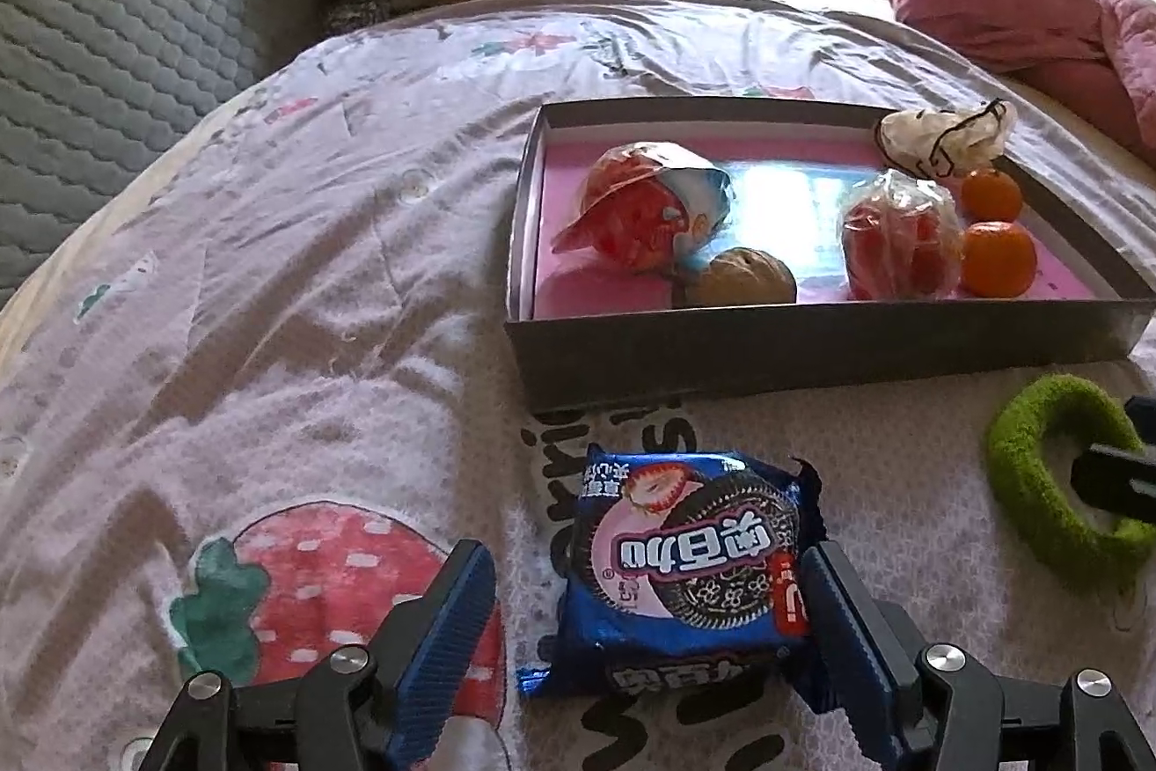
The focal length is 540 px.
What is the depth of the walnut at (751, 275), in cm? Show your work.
Actual size ≈ 3.3 cm
Edges: (696, 278), (791, 274)
Size in the image = √((791 − 696)² + (278 − 274)²) = 95 px
Distance = focal length × actual size / size in the image = 540 × 3.3 / 95 = 18.8 cm
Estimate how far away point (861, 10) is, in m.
0.838
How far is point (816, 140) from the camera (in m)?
0.328
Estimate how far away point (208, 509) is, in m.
0.130
